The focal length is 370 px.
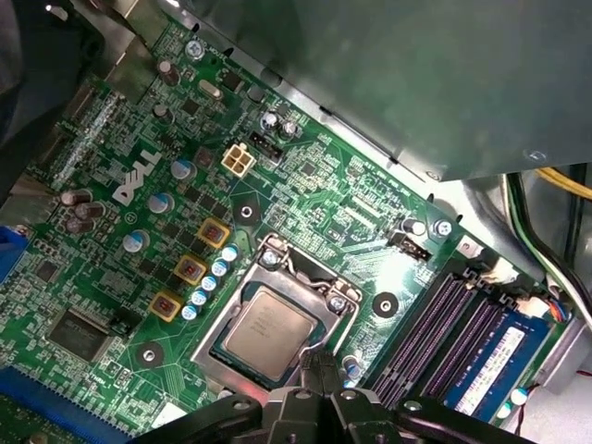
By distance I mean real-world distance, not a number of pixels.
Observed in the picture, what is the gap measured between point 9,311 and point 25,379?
0.029 metres

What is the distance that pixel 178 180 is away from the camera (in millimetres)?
156

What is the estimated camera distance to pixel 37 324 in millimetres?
154

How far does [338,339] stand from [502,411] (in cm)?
8.2

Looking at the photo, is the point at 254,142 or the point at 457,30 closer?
the point at 457,30

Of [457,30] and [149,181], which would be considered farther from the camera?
[149,181]

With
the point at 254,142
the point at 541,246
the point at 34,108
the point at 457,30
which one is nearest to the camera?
the point at 457,30

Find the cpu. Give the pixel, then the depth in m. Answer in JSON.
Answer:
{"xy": [266, 329], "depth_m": 0.157}

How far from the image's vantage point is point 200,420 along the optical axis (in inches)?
3.59

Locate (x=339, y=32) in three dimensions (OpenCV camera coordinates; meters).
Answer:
(0.012, -0.055, 0.102)

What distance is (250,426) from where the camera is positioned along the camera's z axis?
9.7 centimetres

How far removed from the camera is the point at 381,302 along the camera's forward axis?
0.166m

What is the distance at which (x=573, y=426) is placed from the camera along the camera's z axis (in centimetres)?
18.8

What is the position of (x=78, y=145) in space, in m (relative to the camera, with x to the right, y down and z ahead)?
(-0.091, -0.034, 0.152)

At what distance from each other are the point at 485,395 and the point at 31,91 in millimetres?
186

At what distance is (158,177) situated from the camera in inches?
6.10

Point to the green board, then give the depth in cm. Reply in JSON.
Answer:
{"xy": [112, 268], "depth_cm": 15.5}

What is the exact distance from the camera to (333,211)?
16.2 centimetres

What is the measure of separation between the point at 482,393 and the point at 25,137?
18.4 cm
